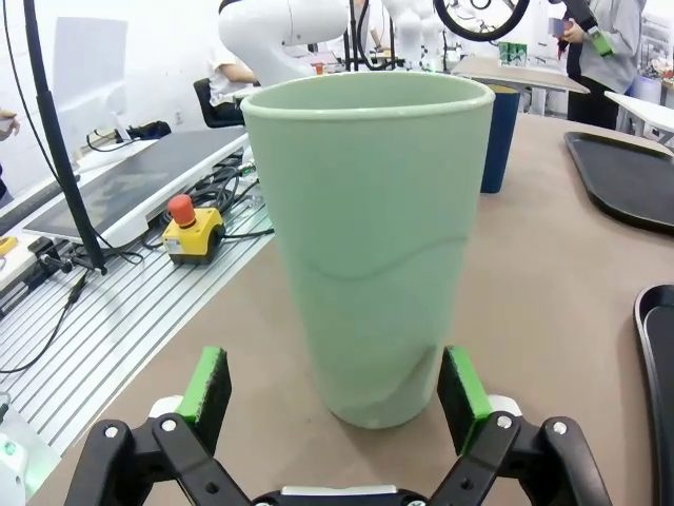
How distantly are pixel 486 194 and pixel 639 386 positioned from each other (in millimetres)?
274

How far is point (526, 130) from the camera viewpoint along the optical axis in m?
0.621

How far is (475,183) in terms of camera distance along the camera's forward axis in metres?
0.115

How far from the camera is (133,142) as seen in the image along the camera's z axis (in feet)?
3.441

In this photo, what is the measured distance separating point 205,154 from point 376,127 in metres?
0.869

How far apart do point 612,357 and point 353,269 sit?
210 mm

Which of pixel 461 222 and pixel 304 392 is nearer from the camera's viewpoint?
pixel 461 222

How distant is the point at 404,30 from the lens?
4.830 feet

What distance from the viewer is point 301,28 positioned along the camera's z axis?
612 mm

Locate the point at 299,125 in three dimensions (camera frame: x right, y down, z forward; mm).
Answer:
(-10, -34, 93)

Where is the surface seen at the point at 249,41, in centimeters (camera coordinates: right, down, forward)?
(-16.0, -39.6, 59.6)

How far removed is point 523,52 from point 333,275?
6.921 ft

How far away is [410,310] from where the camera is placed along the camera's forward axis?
0.130 m

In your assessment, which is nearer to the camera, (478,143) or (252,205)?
(478,143)

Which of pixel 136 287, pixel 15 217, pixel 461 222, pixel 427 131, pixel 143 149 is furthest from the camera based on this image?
pixel 143 149

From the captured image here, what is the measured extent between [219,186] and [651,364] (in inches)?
30.34

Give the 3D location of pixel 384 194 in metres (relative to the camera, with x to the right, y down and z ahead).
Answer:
(0.013, -0.018, 0.101)

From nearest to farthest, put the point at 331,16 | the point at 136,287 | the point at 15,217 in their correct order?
the point at 136,287
the point at 331,16
the point at 15,217

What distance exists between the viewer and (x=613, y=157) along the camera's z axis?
0.500 metres

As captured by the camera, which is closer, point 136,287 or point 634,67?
point 136,287

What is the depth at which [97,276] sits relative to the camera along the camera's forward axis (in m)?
0.581

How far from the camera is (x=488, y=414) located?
0.313ft

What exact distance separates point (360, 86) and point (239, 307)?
7.59 inches
